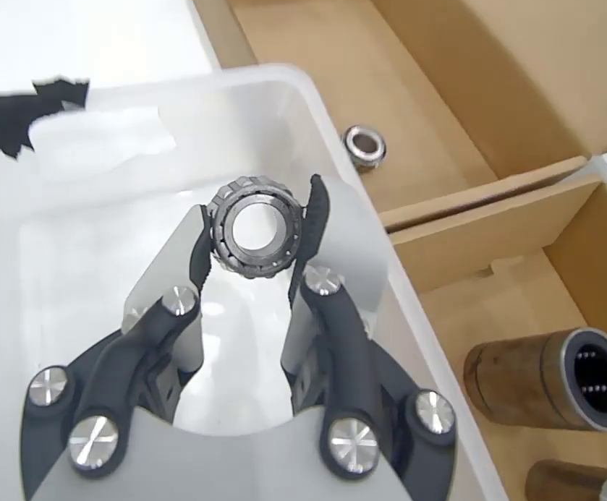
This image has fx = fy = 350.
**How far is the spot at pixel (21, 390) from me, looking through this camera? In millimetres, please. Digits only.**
174

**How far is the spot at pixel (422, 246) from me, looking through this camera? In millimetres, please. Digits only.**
208

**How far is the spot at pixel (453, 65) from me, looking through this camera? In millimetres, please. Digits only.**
324

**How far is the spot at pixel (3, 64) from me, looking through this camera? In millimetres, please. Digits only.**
230

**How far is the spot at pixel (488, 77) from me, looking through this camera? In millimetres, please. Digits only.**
305

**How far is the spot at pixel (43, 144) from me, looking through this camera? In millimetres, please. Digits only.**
153

